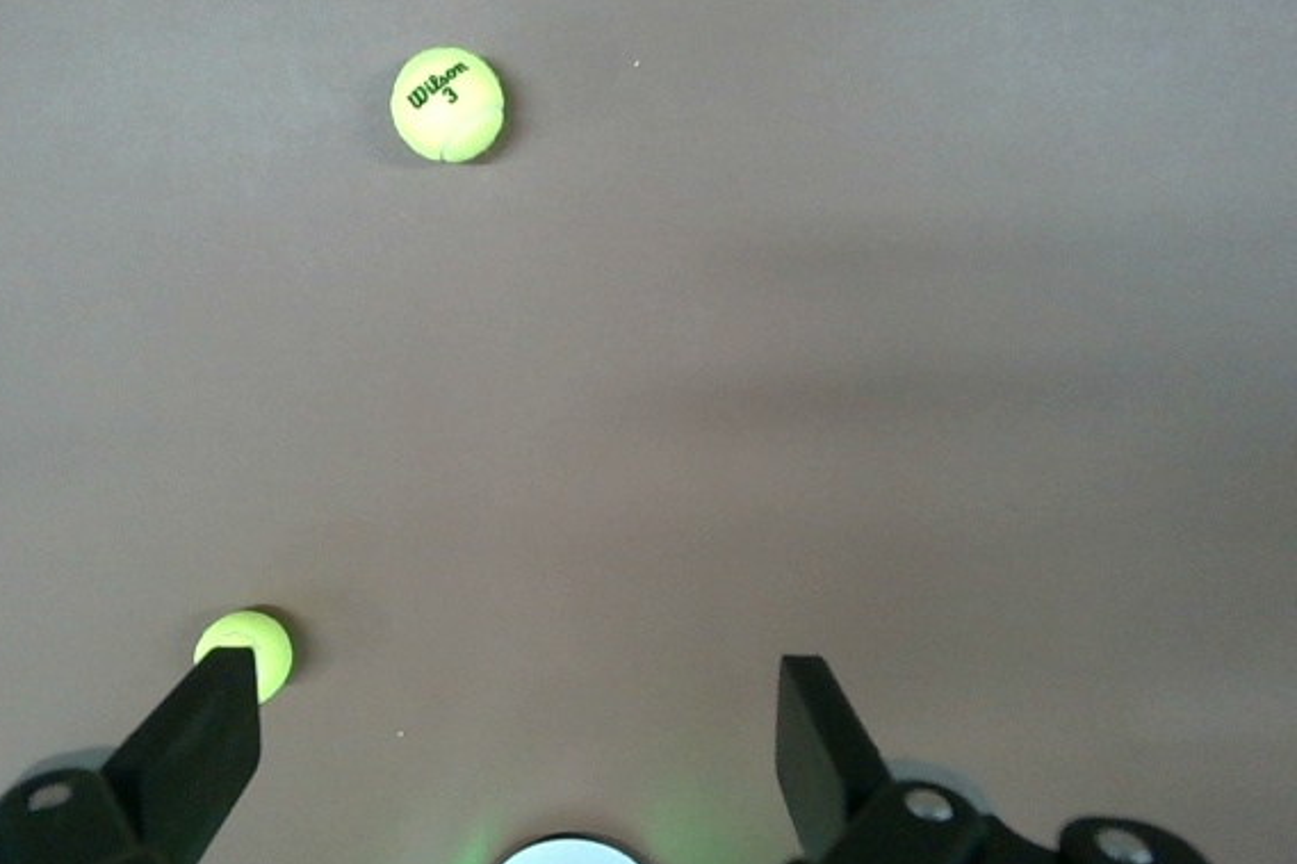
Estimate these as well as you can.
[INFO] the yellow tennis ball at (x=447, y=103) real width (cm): 6.7
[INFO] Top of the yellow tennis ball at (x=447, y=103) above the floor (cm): 6.0
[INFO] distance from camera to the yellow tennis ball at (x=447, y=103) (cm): 52.1
